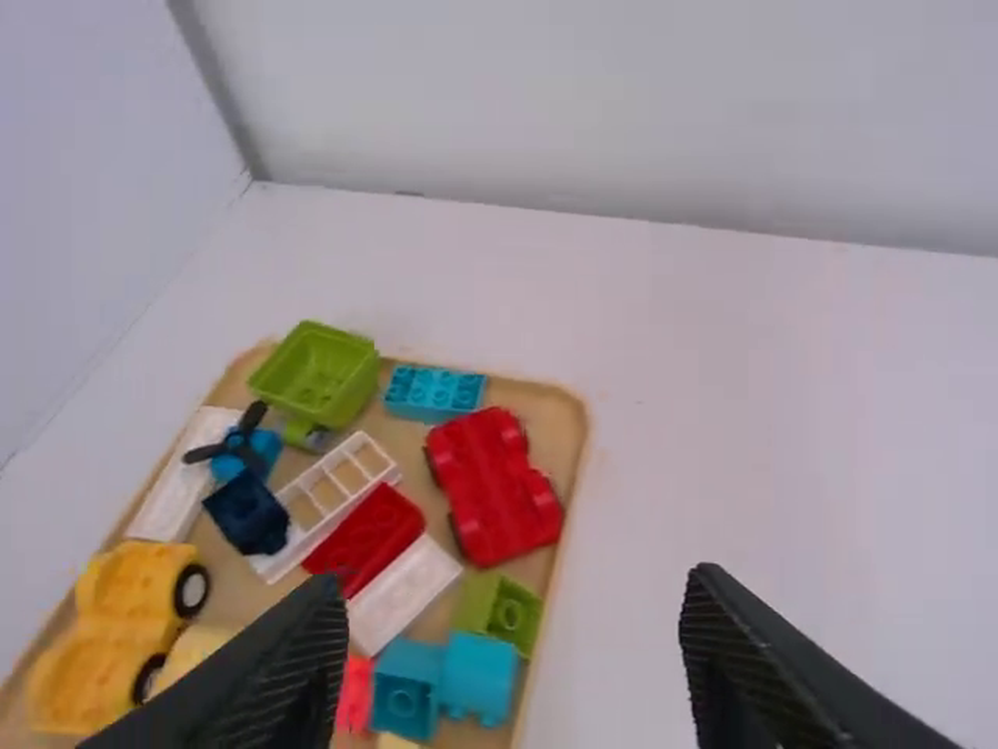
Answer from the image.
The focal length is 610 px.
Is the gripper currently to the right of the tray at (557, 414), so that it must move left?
No
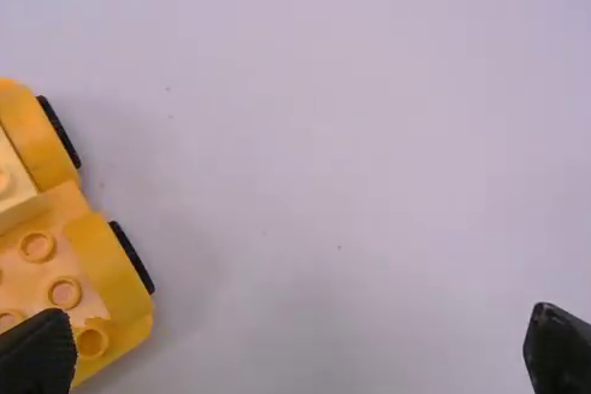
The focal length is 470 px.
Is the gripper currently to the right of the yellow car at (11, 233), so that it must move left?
Yes
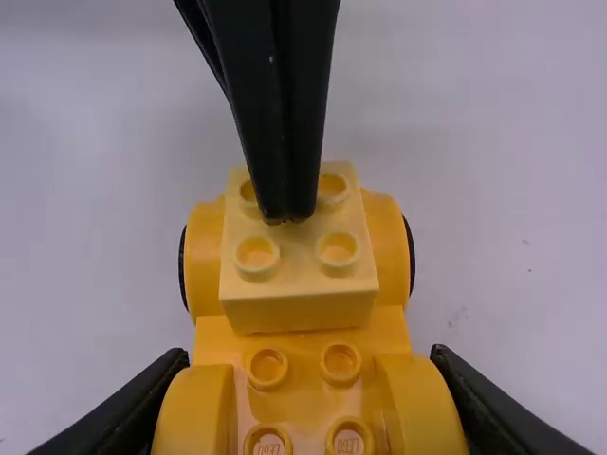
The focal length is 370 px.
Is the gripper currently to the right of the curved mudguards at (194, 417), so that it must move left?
Yes
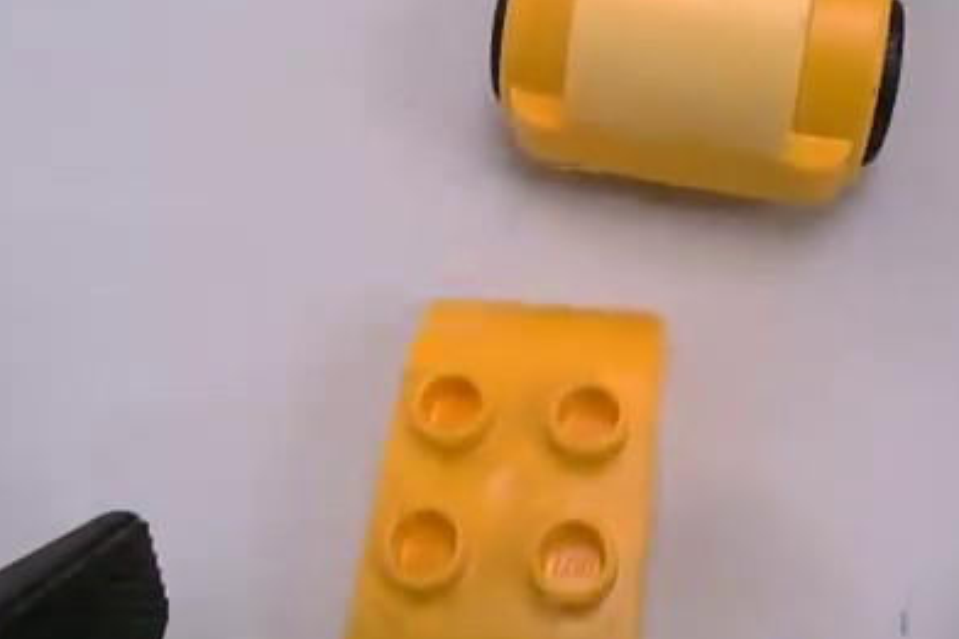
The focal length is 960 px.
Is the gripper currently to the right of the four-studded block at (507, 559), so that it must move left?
Yes
